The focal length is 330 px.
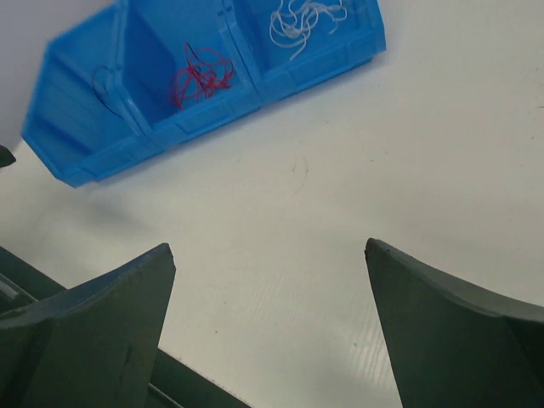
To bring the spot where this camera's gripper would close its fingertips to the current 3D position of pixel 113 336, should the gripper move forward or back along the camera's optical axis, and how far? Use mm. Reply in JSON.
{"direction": "back", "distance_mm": 57}

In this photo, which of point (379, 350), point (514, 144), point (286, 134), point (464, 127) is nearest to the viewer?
point (379, 350)

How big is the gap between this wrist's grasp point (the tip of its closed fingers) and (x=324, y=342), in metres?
0.17

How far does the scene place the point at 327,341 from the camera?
28.6 centimetres

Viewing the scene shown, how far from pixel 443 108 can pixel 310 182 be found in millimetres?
156

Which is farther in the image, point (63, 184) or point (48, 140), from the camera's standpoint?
point (63, 184)

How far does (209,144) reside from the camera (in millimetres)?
446

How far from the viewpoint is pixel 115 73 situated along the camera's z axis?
1.288ft

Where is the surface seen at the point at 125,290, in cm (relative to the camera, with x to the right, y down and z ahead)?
(-4.4, 2.5, 9.9)

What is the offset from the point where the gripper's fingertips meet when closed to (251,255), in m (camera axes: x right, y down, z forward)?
(-0.022, 0.032, 0.201)

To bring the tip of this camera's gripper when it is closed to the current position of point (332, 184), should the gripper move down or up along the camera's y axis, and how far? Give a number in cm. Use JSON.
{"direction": "up", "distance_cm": 4.3}

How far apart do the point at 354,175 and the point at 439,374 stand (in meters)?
0.27

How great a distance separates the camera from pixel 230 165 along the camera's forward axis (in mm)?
415

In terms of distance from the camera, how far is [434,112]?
342 mm

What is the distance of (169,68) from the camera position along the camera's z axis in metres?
0.53

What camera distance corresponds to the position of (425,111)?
34.6 cm

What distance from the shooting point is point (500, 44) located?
347 mm

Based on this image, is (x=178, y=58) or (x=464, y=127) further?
(x=178, y=58)

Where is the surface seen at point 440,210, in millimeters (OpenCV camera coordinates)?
(151, 2, 298)

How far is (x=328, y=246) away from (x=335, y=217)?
3.2 centimetres

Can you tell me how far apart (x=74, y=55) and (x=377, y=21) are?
47.2 cm

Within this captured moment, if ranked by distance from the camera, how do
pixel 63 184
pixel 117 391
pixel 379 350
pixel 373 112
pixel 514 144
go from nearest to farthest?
pixel 117 391 < pixel 379 350 < pixel 514 144 < pixel 373 112 < pixel 63 184

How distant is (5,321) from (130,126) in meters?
0.38

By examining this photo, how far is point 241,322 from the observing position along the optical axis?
1.056 feet

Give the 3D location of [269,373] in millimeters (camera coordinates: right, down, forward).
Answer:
(-3, 146, 292)

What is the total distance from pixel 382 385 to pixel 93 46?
60.6 centimetres
